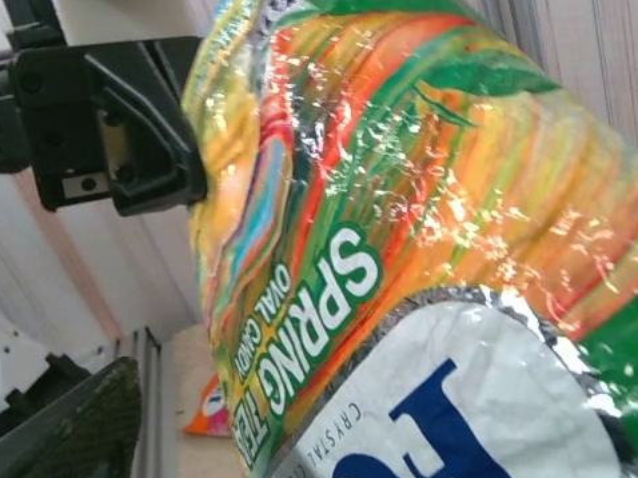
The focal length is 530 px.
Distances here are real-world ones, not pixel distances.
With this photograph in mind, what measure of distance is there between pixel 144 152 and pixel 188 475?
0.437 metres

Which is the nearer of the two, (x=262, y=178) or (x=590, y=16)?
(x=262, y=178)

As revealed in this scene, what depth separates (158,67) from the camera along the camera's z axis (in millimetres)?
183

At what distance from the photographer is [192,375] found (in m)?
0.679

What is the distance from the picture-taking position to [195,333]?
2.529ft

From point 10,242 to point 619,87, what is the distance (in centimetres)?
88.7

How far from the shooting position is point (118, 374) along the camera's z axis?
3.44 inches

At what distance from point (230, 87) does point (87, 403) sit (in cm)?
8.4

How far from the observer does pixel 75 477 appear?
0.071m

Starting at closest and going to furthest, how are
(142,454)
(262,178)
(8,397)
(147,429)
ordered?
(262,178)
(8,397)
(142,454)
(147,429)

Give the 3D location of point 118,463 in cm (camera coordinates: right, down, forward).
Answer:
(-3.2, 3.5, 8.3)

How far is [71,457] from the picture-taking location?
2.76 inches

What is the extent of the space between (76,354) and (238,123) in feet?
2.692

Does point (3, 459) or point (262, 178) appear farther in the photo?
point (262, 178)

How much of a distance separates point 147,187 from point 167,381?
22.00 inches

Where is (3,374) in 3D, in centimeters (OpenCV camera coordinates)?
(-26.9, 11.5, 44.7)

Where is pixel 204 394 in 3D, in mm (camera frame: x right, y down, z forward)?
(-130, 176, 605)

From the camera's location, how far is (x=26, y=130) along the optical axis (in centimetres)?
19.4

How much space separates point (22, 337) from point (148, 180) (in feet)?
1.235

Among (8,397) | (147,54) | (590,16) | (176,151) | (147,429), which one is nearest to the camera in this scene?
(176,151)

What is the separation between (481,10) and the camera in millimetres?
822

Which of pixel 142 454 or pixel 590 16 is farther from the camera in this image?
pixel 590 16

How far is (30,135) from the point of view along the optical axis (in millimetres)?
196
